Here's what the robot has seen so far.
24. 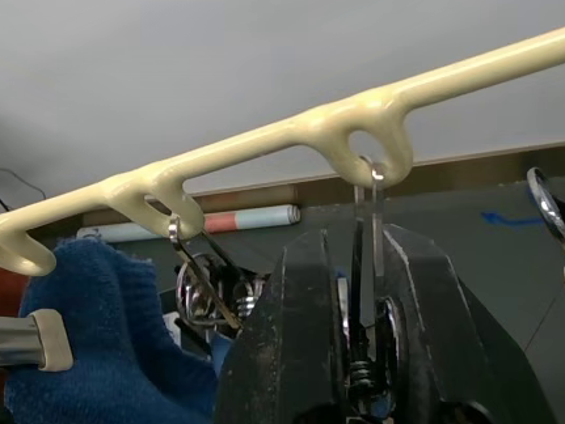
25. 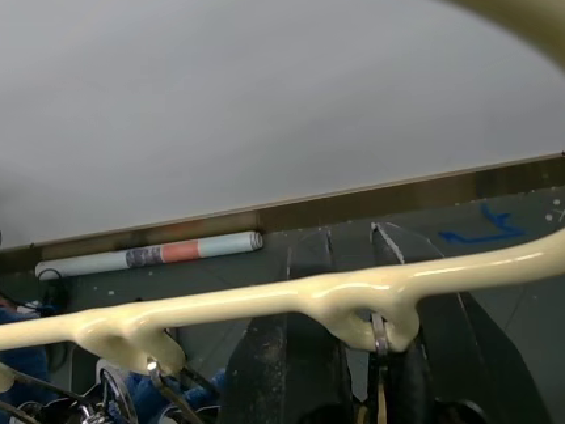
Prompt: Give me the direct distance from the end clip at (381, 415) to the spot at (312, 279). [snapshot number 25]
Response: about 1.0 inches

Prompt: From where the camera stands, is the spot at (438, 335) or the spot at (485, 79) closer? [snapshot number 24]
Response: the spot at (438, 335)

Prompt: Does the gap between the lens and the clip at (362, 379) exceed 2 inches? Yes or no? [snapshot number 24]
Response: yes

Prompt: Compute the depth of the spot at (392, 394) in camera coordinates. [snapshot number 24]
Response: about 3.0 inches

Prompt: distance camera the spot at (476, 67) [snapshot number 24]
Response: about 3.5 inches

